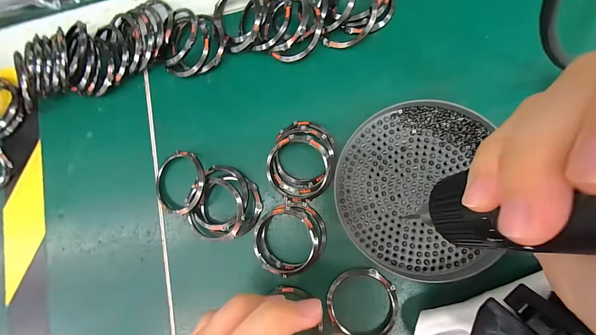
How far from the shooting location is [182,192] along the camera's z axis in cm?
20.6

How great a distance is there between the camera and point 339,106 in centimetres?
20.4

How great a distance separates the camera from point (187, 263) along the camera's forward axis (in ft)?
0.679

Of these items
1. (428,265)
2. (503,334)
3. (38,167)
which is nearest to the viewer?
(503,334)

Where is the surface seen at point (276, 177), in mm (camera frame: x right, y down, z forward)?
(-16, 8, 194)

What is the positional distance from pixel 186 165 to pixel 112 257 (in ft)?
0.306

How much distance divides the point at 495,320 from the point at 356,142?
0.402 ft

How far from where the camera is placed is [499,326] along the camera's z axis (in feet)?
0.413

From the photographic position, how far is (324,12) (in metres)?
0.190

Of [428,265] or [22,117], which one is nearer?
[428,265]

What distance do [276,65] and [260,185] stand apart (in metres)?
0.095

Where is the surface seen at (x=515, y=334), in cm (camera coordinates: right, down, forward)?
(10.0, 7.7, 12.0)

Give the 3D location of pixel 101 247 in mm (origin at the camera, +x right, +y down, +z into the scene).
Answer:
(-157, 64, 209)

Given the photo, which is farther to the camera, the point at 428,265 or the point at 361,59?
the point at 361,59

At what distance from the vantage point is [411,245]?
0.175 metres

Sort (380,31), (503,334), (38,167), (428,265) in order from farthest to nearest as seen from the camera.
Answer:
1. (38,167)
2. (380,31)
3. (428,265)
4. (503,334)

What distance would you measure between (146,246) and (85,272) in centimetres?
5.7

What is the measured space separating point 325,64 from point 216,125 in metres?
0.098

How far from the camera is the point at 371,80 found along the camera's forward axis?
198 mm

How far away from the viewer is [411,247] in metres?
0.174

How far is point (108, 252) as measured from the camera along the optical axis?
208 millimetres

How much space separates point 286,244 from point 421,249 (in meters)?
0.092
